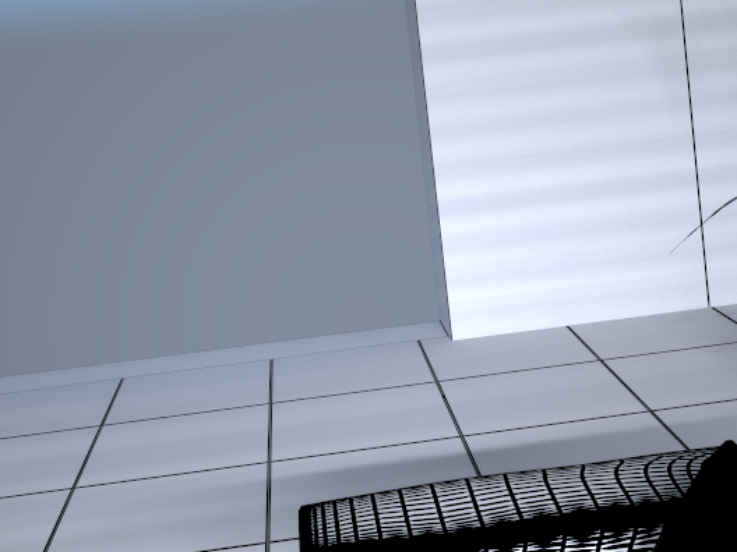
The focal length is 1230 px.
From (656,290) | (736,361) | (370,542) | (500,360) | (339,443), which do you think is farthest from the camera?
(656,290)

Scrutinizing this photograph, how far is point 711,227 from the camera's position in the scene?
5.03 meters

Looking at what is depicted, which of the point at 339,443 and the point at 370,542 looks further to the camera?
the point at 339,443

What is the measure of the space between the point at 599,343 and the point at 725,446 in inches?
117

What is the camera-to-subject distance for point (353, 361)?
16.1 feet

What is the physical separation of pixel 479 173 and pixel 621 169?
0.58m

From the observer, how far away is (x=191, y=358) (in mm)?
5242

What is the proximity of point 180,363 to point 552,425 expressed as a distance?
186cm

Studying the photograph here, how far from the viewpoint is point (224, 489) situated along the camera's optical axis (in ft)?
12.2

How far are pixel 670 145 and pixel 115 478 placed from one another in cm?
253

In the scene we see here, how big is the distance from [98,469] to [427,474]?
1097 millimetres

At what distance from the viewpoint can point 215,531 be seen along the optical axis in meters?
3.43

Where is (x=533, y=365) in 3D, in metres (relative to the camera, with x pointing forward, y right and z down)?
(4.58, 0.61, 0.32)

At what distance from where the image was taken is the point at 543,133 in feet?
16.1

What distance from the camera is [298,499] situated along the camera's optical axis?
3.58 m

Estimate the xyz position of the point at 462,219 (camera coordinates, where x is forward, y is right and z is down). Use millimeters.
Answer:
(4953, 379, -228)

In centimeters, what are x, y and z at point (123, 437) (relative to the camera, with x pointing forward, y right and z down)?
(432, -84, 55)

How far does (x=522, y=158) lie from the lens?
16.1ft

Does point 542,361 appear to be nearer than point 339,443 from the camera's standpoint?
No

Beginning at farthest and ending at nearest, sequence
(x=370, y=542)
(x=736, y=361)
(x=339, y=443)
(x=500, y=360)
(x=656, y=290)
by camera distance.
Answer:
(x=656, y=290) → (x=500, y=360) → (x=736, y=361) → (x=339, y=443) → (x=370, y=542)

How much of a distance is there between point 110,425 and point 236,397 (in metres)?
0.46

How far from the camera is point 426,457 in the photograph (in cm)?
379

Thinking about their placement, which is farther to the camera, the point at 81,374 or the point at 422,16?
the point at 81,374
